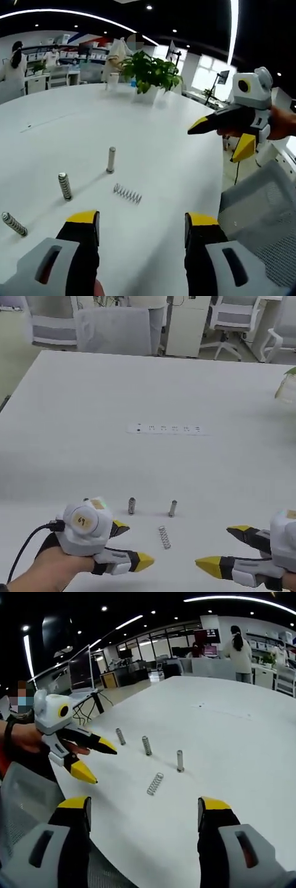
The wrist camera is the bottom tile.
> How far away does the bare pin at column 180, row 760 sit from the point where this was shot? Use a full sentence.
From the lens, the bare pin at column 180, row 760 is about 0.266 m away.
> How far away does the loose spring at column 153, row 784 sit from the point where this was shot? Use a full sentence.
From the lens, the loose spring at column 153, row 784 is about 0.276 m away.
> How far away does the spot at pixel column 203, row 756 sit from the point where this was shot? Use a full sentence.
From the lens, the spot at pixel column 203, row 756 is about 0.305 m away.
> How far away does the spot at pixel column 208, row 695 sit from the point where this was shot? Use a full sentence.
From the lens, the spot at pixel column 208, row 695 is about 0.612 m away.
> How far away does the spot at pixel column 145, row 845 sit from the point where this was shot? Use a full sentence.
From the lens, the spot at pixel column 145, row 845 is about 0.170 m away.
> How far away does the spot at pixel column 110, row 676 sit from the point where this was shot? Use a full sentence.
From the lens, the spot at pixel column 110, row 676 is about 4.604 m away.
